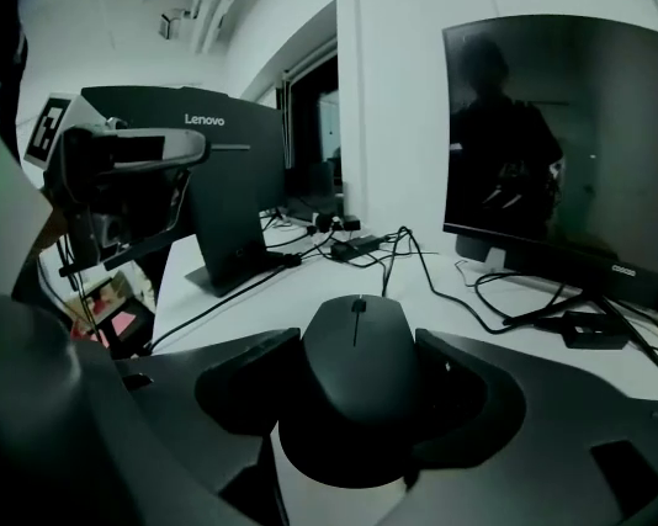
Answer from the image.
Of the surface at (249,272) and the mouse @ (357,370), the one sitting further away is the surface at (249,272).
In camera coordinates, the surface at (452,142) has a depth of 21.3cm.
Between the surface at (365,359) and the surface at (386,168), the nearer to the camera turns out to be the surface at (365,359).
Between the surface at (369,175) and the surface at (419,154), the nearer to the camera turns out to be the surface at (419,154).
